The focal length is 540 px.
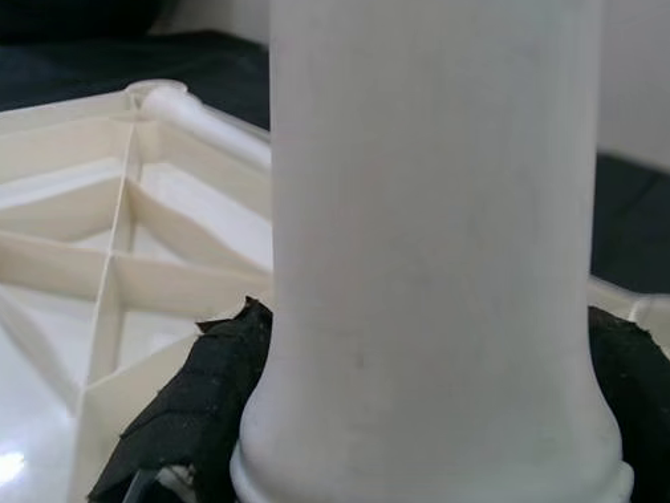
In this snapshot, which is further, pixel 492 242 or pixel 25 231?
pixel 25 231

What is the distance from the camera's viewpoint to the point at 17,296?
0.30 meters

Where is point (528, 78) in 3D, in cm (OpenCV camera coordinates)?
(2.0, -1.8, 5.5)

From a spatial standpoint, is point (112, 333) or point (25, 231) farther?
point (25, 231)

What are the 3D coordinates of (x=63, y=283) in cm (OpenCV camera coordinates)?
(-14.9, 1.8, 30.4)

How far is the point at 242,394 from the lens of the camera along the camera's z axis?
2.85 inches

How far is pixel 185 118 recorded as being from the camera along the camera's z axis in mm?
445

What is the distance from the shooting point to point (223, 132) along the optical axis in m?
0.42

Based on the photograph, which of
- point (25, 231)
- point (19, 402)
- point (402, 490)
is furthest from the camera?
point (25, 231)

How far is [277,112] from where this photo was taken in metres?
0.06

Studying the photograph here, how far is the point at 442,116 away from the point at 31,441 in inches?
8.53

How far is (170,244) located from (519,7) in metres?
0.31

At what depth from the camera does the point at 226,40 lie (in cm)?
86.5

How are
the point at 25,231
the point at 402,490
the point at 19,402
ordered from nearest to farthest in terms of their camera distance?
1. the point at 402,490
2. the point at 19,402
3. the point at 25,231

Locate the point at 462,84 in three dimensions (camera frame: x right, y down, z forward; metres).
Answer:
(0.013, -0.017, 0.054)

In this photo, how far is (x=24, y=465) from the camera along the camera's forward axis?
0.649ft

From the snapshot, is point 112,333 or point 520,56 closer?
point 520,56

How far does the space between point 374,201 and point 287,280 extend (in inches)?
0.55

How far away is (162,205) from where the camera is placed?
0.35 m

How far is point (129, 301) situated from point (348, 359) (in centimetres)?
26.4

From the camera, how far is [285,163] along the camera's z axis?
0.06 meters

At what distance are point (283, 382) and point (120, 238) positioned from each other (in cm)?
30.2

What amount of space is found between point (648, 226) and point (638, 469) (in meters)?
0.38
